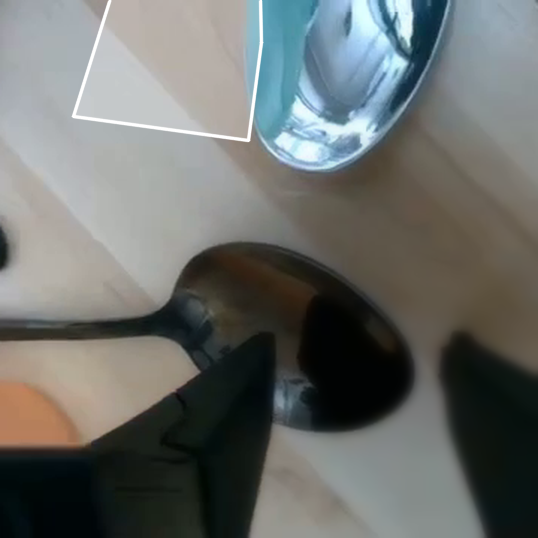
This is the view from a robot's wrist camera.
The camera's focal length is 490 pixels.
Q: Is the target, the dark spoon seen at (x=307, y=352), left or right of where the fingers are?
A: left
